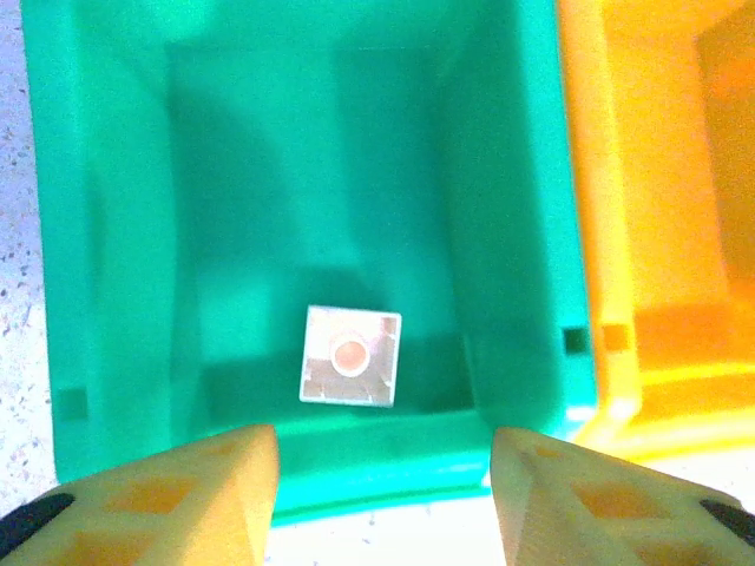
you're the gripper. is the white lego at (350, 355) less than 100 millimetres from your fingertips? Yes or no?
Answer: yes
